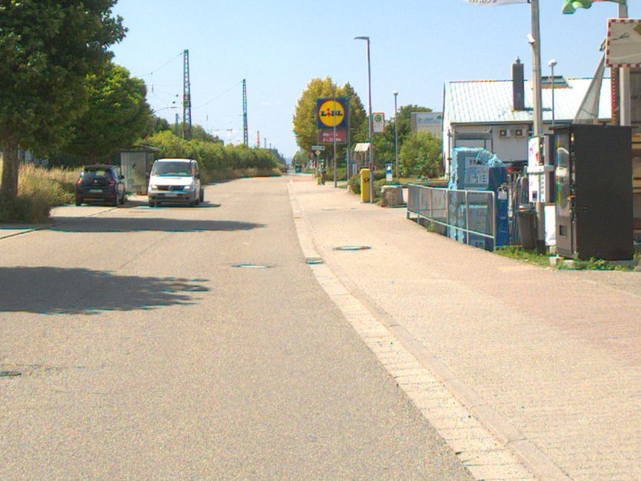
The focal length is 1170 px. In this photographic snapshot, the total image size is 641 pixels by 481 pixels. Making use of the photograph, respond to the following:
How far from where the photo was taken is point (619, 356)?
31.4 ft

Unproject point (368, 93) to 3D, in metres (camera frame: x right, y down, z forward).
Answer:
(1.92, -5.64, 47.13)

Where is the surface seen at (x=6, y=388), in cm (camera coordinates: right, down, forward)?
(-223, 100, 836)

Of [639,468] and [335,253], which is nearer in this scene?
[639,468]

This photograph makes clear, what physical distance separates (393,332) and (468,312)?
1.42 meters

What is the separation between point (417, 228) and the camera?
30661mm

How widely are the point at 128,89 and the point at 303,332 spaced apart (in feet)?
131

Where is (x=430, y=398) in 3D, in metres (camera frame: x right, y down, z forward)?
(0.76, 1.04, 8.29)

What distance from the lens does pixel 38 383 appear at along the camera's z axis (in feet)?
28.4

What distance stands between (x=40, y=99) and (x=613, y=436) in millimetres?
27406

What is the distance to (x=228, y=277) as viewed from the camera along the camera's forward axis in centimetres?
1762

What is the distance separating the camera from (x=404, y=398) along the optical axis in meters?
8.27

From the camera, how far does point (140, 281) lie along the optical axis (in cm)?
1704

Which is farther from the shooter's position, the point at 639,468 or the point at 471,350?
the point at 471,350

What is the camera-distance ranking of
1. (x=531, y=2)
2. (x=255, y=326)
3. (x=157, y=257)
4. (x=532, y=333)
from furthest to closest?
(x=157, y=257), (x=531, y=2), (x=255, y=326), (x=532, y=333)

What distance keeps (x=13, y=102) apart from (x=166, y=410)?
25493 mm

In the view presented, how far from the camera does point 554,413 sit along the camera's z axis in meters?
7.53

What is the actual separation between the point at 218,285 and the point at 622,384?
8833 mm

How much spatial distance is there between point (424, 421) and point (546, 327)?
3.97 metres

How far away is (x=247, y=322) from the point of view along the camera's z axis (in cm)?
1235

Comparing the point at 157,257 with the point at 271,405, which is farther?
the point at 157,257

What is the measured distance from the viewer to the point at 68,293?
15.1 m

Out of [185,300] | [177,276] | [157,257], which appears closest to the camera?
[185,300]
